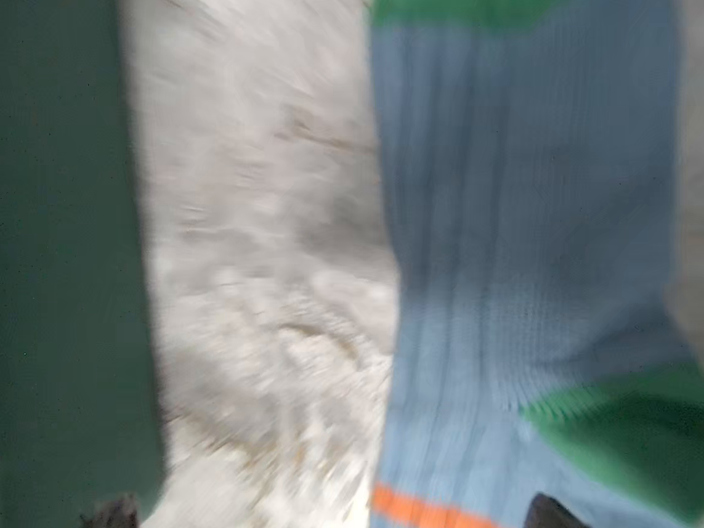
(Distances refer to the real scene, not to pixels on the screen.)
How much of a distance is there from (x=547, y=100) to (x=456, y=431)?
111 mm

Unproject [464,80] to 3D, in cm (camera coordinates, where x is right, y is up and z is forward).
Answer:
(3.9, 6.0, 15.3)

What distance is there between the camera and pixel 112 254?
7.07 inches

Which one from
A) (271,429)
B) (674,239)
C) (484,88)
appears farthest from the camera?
(271,429)

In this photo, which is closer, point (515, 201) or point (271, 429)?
point (515, 201)

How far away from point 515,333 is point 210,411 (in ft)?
0.46

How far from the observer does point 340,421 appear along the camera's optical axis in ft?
0.55

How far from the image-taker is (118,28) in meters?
0.20

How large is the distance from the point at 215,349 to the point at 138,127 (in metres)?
0.11

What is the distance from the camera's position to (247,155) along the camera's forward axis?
18.7 centimetres

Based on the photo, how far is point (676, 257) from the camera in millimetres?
129

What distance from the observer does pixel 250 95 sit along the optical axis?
0.614 ft

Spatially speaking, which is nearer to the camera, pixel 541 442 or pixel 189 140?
pixel 541 442

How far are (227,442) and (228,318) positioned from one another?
2.18 inches

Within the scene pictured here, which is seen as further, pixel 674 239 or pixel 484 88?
pixel 484 88

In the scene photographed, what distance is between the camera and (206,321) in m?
0.20

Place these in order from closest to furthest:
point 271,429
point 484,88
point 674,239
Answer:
1. point 674,239
2. point 484,88
3. point 271,429

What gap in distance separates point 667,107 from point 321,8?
12.7 cm

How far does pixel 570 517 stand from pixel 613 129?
10.8 cm

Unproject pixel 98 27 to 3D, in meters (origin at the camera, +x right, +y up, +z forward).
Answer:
(-0.115, 0.100, 0.188)

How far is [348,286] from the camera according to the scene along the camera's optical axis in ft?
0.55

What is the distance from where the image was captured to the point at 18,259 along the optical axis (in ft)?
0.46

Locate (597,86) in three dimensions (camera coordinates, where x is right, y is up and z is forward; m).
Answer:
(0.076, 0.052, 0.137)
